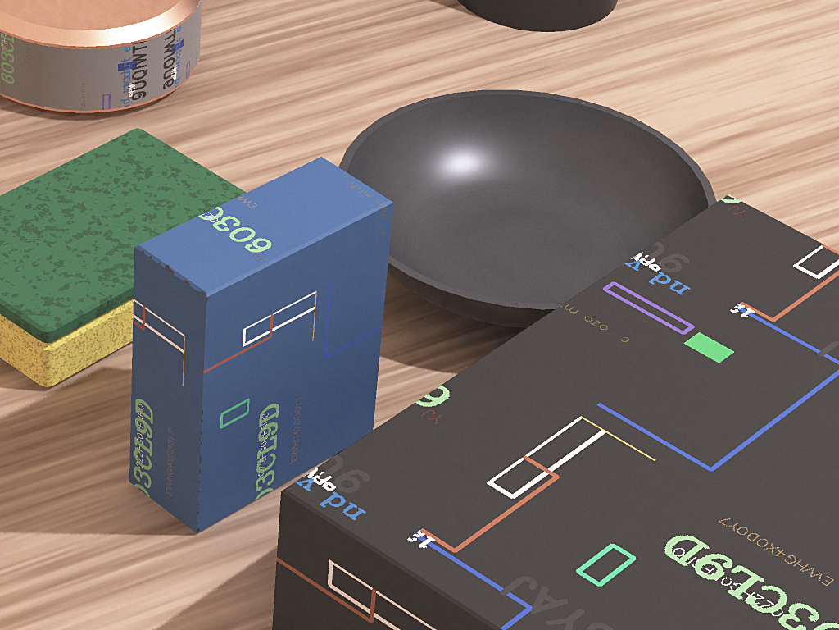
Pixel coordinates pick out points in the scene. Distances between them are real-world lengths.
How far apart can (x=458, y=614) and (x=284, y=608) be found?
69 mm

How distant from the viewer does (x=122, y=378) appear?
2.875 feet

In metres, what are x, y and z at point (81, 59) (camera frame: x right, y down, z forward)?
(-0.116, -0.087, 0.972)

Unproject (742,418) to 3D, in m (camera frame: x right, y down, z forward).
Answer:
(0.091, 0.029, 0.796)

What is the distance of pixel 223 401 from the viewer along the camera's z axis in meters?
0.799

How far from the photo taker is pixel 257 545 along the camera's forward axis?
820mm

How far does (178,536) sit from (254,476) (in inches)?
1.12

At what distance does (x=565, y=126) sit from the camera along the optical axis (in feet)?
3.185

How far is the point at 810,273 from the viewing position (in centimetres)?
85.4

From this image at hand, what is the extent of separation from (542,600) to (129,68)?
1.063 feet

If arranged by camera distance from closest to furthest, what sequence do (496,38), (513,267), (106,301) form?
1. (106,301)
2. (513,267)
3. (496,38)

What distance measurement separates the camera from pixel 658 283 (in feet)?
2.769

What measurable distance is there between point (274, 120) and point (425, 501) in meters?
0.273

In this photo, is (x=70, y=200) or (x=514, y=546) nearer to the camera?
(x=514, y=546)

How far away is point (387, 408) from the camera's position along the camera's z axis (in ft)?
2.871

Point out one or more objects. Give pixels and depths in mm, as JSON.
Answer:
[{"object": "bowl", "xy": [520, 197], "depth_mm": 964}, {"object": "sponge", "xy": [89, 248], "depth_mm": 888}]

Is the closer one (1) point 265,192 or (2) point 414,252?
(1) point 265,192

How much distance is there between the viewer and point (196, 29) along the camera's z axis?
3.286 ft
